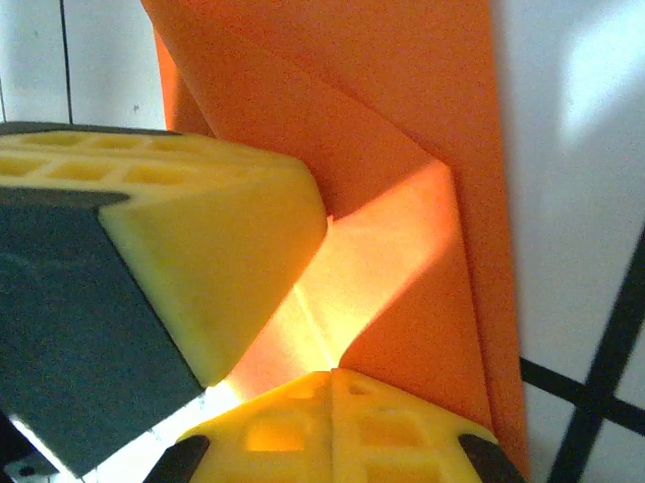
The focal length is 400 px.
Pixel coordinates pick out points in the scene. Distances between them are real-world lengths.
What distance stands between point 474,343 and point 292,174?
0.147 ft

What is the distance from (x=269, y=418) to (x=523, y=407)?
0.044 meters

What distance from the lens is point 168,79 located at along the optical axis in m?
0.117

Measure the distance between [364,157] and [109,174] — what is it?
4.5cm

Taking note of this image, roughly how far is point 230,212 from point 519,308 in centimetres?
5.0

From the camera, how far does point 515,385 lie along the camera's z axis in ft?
0.221

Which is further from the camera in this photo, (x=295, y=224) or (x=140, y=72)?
(x=140, y=72)

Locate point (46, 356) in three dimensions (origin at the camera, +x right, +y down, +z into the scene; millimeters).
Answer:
(-41, 17, 59)

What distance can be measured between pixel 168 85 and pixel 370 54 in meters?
0.070

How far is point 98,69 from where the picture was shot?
0.147 meters

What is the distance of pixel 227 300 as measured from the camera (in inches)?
2.55

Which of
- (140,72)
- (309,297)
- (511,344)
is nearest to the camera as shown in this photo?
(511,344)

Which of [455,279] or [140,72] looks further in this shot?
[140,72]

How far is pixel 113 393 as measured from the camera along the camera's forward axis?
0.064 meters

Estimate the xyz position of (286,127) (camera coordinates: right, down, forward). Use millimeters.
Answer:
(-8, -24, 86)

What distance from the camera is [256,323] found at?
70 millimetres

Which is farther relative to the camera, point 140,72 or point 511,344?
point 140,72

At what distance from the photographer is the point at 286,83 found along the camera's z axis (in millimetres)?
84

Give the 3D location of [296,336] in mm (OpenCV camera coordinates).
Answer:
(-6, 24, 100)

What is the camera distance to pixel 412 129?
0.232ft

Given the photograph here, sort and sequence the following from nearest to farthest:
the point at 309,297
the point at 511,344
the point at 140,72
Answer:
1. the point at 511,344
2. the point at 309,297
3. the point at 140,72

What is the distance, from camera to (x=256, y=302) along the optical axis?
7.0 cm
